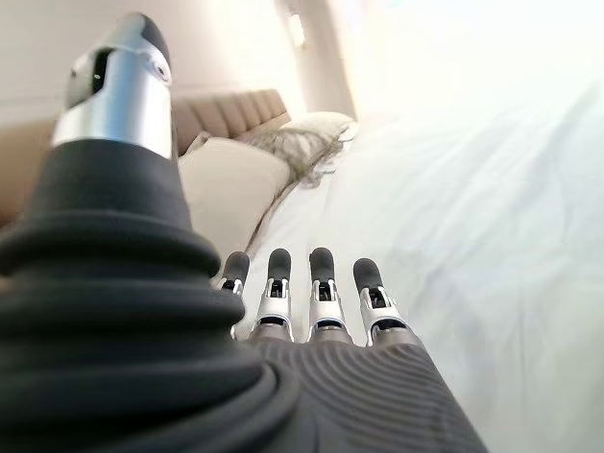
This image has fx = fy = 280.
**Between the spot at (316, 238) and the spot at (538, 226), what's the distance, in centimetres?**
Between the spot at (316, 238) and the spot at (538, 226), the distance is 34.0 centimetres.

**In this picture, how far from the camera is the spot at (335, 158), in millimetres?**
The distance from the camera to the spot at (335, 158) is 1046 millimetres.

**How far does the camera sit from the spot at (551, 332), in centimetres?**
From where the picture was taken, the spot at (551, 332) is about 20.5 centimetres away.

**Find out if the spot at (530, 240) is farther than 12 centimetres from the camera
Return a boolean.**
True

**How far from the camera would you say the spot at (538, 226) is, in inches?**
The spot at (538, 226) appears at a camera distance of 11.3 inches.

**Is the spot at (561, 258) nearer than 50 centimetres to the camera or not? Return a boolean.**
True

